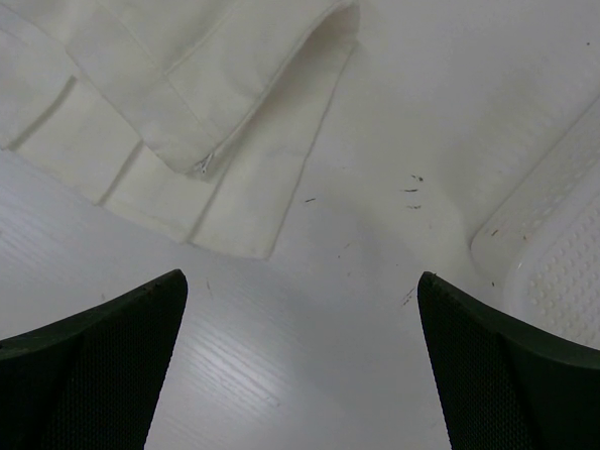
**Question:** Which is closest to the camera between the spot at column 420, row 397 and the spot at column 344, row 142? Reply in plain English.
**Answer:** The spot at column 344, row 142 is closer to the camera.

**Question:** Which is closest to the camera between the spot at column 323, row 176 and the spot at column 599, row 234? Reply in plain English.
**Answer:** The spot at column 323, row 176 is closer to the camera.

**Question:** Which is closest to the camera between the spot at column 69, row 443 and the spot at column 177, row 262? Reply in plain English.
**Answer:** The spot at column 69, row 443 is closer to the camera.

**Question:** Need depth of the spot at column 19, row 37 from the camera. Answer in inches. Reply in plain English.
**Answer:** Estimated at 9.4 in.

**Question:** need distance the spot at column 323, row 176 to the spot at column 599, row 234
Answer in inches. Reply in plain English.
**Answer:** My estimate is 10.2 in.

